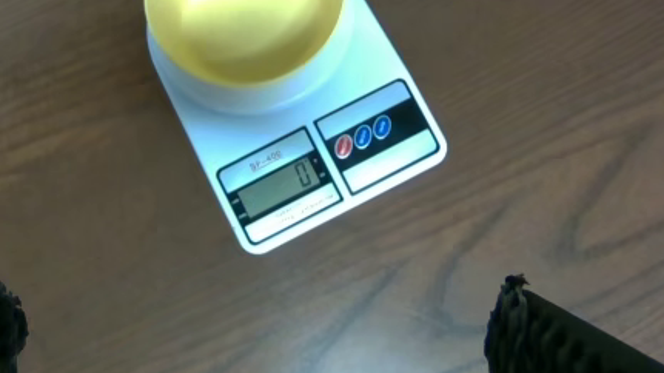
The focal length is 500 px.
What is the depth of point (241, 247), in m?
0.341
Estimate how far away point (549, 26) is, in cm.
35.7
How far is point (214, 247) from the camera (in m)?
0.342
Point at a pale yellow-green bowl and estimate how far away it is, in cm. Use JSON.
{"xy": [244, 2], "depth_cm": 32.7}
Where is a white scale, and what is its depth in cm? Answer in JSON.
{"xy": [302, 161], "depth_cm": 33.1}
